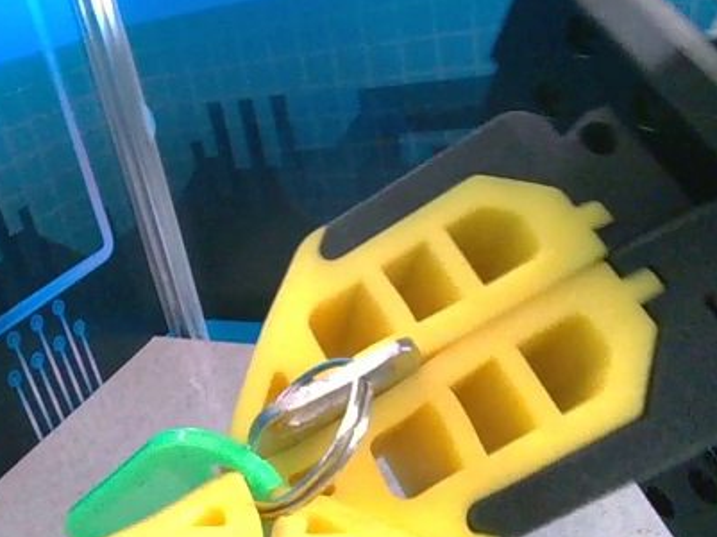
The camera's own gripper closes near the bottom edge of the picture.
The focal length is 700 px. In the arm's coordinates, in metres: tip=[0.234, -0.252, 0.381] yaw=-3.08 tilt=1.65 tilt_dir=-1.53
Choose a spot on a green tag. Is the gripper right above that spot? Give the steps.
Green tag: at (179, 459)
Going straight down, the gripper lands at: (270, 527)
Offset right in the image ≈ -0.011 m
Offset up in the image ≈ 0.004 m
Image right, in the arm's axes = (cos(yaw), sin(yaw)) = (cos(-3.08), sin(-3.08)) = (-0.998, -0.062)
Image up, in the arm's axes = (-sin(yaw), cos(yaw)) = (0.062, -0.998)
Move = offset right · image right + offset up · image up = -0.011 · (-0.998, -0.062) + 0.004 · (0.062, -0.998) = (0.011, -0.003) m
Target = tip + move = (0.234, -0.252) + (0.011, -0.003) = (0.245, -0.255) m
Length of the move = √(0.011² + (-0.003)²) = 0.011 m
Lined up (within 0.02 m)? 0.011 < 0.02, so yes
